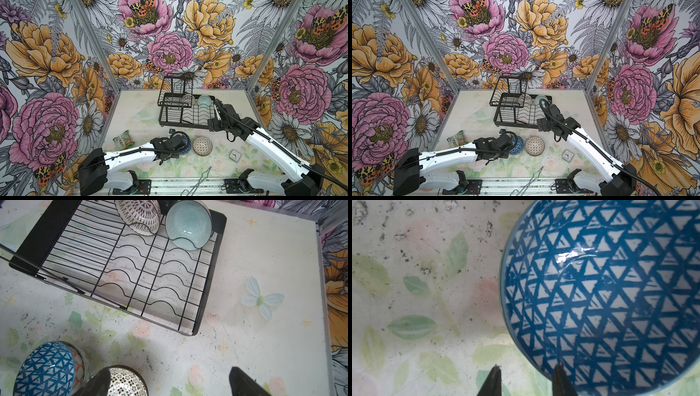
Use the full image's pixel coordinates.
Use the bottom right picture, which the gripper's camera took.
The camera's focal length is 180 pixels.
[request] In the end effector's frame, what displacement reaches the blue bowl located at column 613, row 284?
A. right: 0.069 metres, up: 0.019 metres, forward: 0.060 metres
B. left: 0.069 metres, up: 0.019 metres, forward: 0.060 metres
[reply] A
